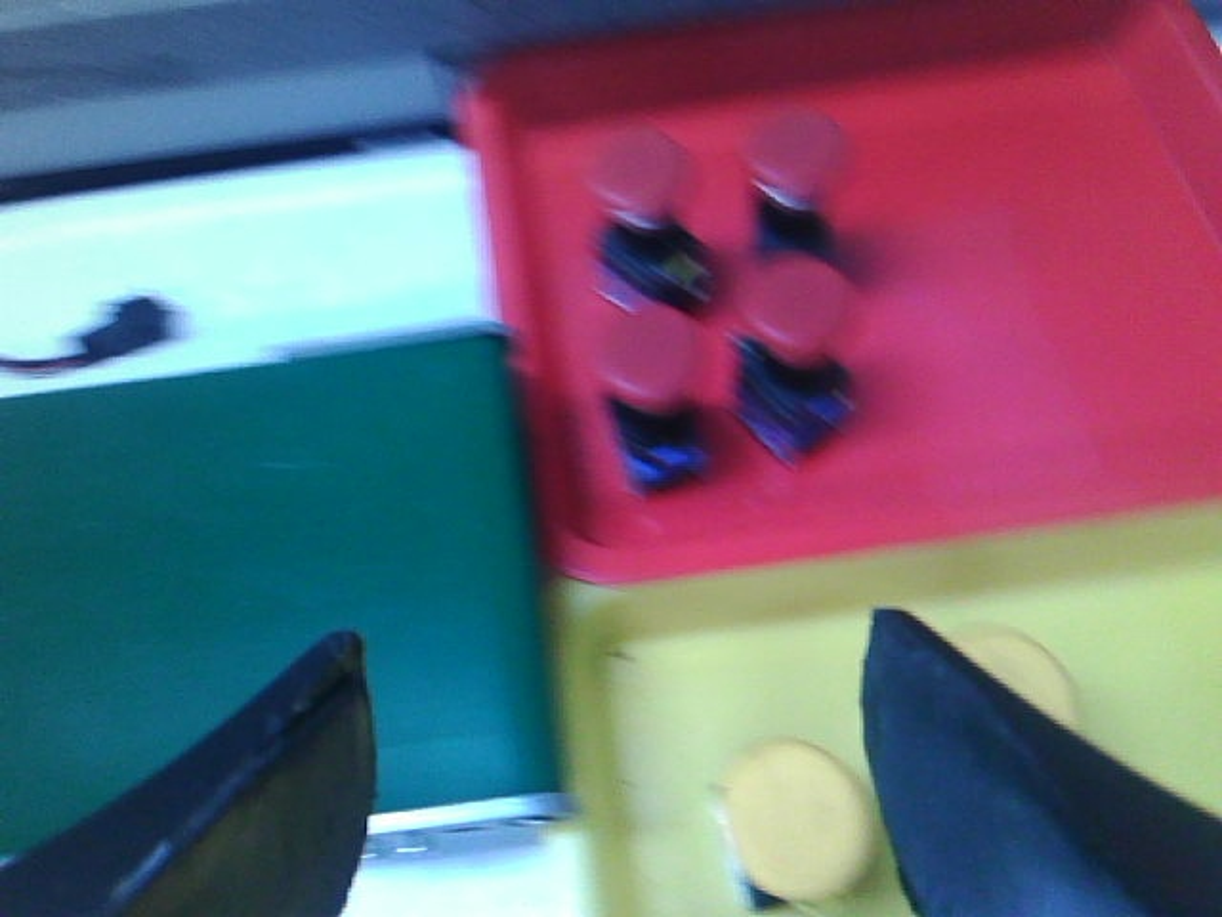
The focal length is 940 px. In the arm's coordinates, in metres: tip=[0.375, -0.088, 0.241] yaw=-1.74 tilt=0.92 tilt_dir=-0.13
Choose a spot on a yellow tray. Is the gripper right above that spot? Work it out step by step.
Yellow tray: pixel (680, 669)
Spot straight below the gripper: (675, 901)
Gap right in the picture ≈ 0.006 m
Gap up in the picture ≈ 0.073 m
Picture right, in the arm's axes = (cos(yaw), sin(yaw)) = (cos(-1.74), sin(-1.74)) = (-0.168, -0.986)
Picture up, in the arm's axes = (-sin(yaw), cos(yaw)) = (0.986, -0.168)
Move = gap right × picture right + gap up × picture up = 0.006 × (-0.168, -0.986) + 0.073 × (0.986, -0.168) = (0.071, -0.018) m
Target = tip + move = (0.375, -0.088) + (0.071, -0.018) = (0.446, -0.106) m
Distance to move = √(0.071² + (-0.018)²) = 0.073 m
Lined up (within 0.02 m)? 0.073 ≥ 0.02, so no
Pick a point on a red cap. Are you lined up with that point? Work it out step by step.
Red cap: pixel (646, 362)
Spot straight below the gripper: (675, 901)
Gap right in the picture ≈ 0.001 m
Gap up in the picture ≈ 0.146 m
Picture right, in the arm's axes = (cos(yaw), sin(yaw)) = (cos(-1.74), sin(-1.74)) = (-0.168, -0.986)
Picture up, in the arm's axes = (-sin(yaw), cos(yaw)) = (0.986, -0.168)
Move = gap right × picture right + gap up × picture up = 0.001 × (-0.168, -0.986) + 0.146 × (0.986, -0.168) = (0.144, -0.026) m
Target = tip + move = (0.375, -0.088) + (0.144, -0.026) = (0.519, -0.114) m
Distance to move = √(0.144² + (-0.026)²) = 0.146 m
Lined up (within 0.02 m)? 0.146 ≥ 0.02, so no
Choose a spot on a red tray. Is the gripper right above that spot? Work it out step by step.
Red tray: pixel (1028, 209)
Spot straight below the gripper: (675, 901)
Gap right in the picture ≈ 0.171 m
Gap up in the picture ≈ 0.270 m
Picture right, in the arm's axes = (cos(yaw), sin(yaw)) = (cos(-1.74), sin(-1.74)) = (-0.168, -0.986)
Picture up, in the arm's axes = (-sin(yaw), cos(yaw)) = (0.986, -0.168)
Move = gap right × picture right + gap up × picture up = 0.171 × (-0.168, -0.986) + 0.270 × (0.986, -0.168) = (0.237, -0.214) m
Target = tip + move = (0.375, -0.088) + (0.237, -0.214) = (0.612, -0.302) m
Distance to move = √(0.237² + (-0.214)²) = 0.319 m
Lined up (within 0.02 m)? 0.319 ≥ 0.02, so no
